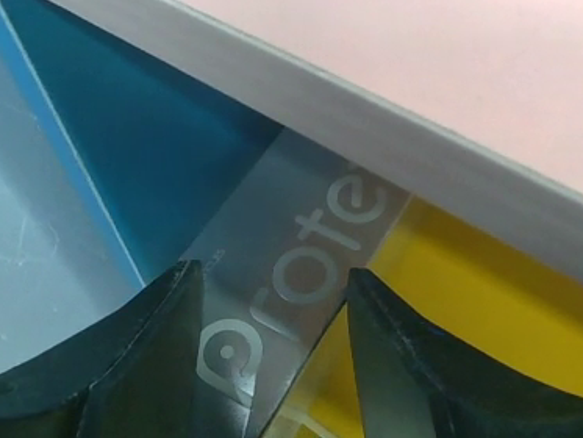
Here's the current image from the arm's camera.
Q1. Along the approach direction, how far must the gripper still advance to reach the yellow board at (525,326)?
A1. 0.6 cm

Q2. how far to the silver toothpaste box at (291,279) from the fingertips
A2. 0.5 cm

Q3. Lateral shift needed to align the end effector with the yellow board at (525,326)?
A3. right by 7.4 cm

